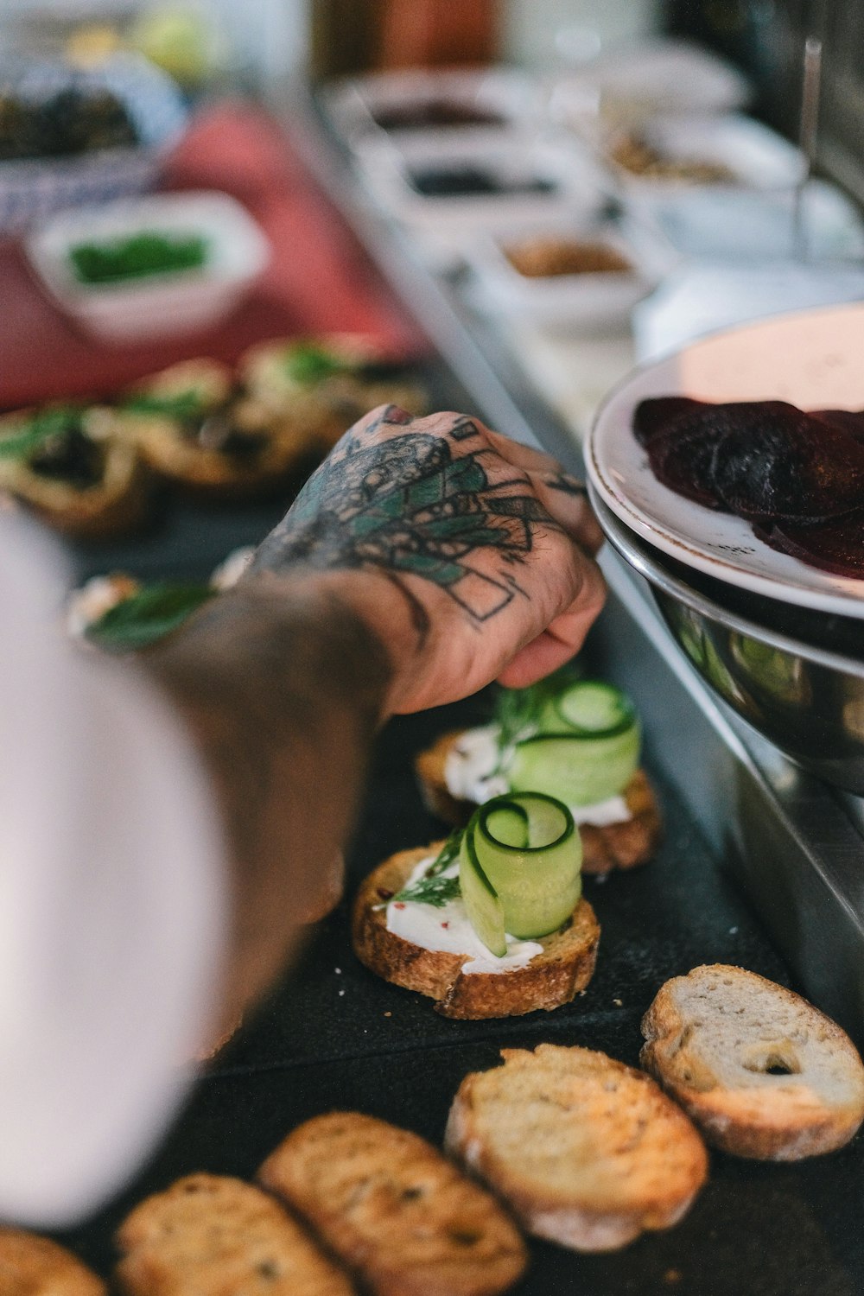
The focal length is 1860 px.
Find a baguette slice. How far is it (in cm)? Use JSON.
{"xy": [576, 1146], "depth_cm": 52.7}
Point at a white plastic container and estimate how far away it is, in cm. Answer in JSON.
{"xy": [492, 161], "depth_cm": 111.2}
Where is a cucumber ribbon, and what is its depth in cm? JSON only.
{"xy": [519, 868], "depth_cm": 56.8}
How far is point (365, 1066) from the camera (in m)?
0.560
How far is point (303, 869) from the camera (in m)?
0.490
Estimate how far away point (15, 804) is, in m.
0.447
